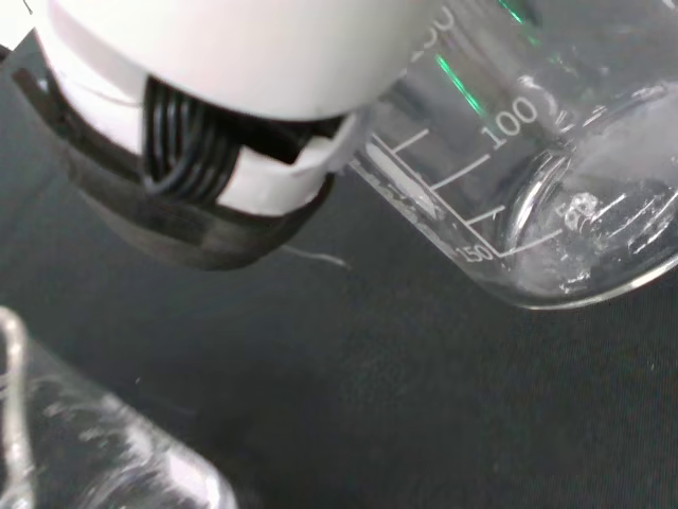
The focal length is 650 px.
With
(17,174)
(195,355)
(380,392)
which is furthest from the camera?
(17,174)

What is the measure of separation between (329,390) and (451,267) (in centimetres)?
6.4

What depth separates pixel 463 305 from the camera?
0.23 m

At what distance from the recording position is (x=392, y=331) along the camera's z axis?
236 mm

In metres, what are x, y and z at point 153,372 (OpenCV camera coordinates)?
(-0.081, 0.050, 0.280)

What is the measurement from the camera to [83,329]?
32.1cm

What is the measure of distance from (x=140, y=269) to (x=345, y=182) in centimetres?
11.6

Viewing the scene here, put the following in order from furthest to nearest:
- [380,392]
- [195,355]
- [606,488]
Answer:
[195,355] → [380,392] → [606,488]

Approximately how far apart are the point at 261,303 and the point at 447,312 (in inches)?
3.36

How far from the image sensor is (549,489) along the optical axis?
0.18 metres

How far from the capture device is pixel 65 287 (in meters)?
0.35

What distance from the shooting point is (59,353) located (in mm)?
317

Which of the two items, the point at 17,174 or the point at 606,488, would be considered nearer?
the point at 606,488

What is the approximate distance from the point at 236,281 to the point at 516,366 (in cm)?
13.6

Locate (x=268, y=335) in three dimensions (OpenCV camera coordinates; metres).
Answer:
(-0.030, 0.033, 0.263)

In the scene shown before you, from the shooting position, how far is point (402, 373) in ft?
0.73

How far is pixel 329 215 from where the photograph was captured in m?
0.29

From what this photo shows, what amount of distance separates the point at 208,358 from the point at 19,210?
0.780 feet

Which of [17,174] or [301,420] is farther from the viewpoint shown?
[17,174]

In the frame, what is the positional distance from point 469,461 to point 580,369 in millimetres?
43

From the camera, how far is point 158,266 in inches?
12.82

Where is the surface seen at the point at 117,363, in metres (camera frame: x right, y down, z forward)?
(-0.102, 0.049, 0.294)

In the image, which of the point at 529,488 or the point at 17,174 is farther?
the point at 17,174
